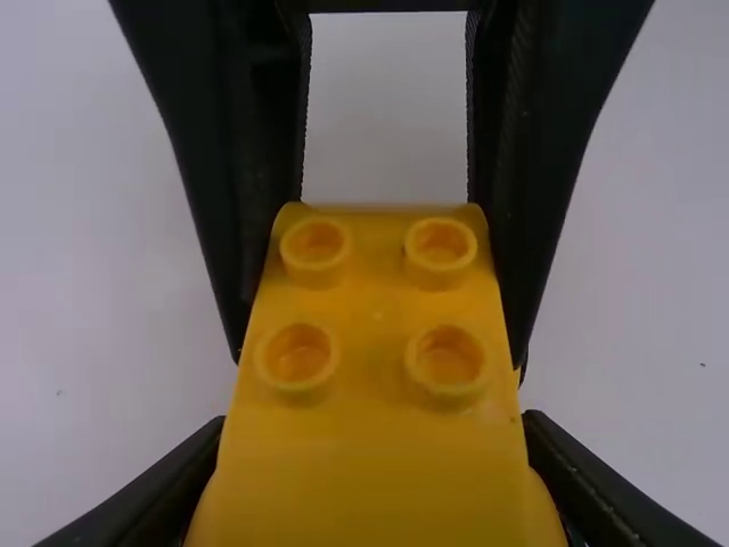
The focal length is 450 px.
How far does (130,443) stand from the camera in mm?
104

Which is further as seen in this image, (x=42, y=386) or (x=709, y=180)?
(x=709, y=180)

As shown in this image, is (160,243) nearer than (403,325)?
No

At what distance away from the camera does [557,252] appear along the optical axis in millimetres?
134

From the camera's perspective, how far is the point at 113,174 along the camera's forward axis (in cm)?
15.5

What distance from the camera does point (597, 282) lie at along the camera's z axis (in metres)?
0.13

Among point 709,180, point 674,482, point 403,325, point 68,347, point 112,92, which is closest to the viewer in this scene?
point 403,325

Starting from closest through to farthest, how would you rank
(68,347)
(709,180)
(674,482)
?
(674,482) < (68,347) < (709,180)

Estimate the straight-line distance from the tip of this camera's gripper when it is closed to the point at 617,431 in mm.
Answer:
58

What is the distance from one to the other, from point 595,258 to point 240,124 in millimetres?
111

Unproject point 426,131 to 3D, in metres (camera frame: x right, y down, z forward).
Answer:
(0.019, -0.055, 0.166)

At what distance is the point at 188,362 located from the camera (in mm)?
116

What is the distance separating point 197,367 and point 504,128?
0.09m

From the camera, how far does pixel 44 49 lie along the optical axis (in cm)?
20.2

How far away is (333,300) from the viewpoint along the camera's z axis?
0.210ft

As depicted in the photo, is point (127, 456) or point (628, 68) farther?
point (628, 68)

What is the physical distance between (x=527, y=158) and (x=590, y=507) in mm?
49

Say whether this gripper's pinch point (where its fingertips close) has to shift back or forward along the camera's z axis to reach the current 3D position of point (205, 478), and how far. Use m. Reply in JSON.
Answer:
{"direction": "back", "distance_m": 0.027}

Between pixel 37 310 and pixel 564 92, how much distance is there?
14.2cm

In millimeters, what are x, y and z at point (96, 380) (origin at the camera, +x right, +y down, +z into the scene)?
(-72, 26, 113)

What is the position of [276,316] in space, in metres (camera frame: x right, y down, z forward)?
(-0.014, 0.005, 0.063)

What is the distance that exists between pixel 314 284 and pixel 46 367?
3.75 inches

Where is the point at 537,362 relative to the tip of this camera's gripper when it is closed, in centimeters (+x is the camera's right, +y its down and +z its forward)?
(4.1, -1.3, 2.0)

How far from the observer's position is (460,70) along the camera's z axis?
189mm

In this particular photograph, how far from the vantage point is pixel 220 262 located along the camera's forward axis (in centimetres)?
7.1

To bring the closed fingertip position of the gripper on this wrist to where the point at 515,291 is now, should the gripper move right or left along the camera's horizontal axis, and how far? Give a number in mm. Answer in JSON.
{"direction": "right", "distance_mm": 22}

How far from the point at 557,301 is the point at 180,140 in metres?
0.10
